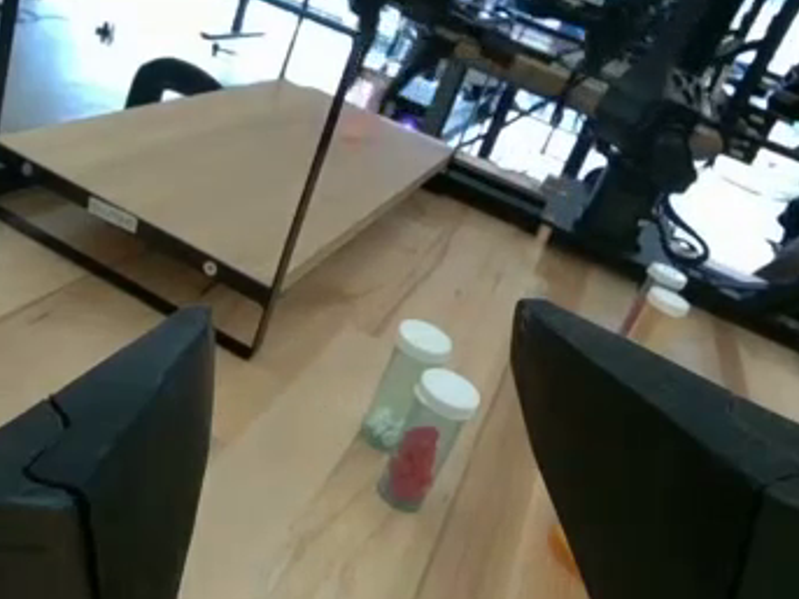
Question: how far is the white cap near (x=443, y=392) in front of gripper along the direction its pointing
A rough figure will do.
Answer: 18 cm

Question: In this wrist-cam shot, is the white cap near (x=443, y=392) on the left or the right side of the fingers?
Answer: Right

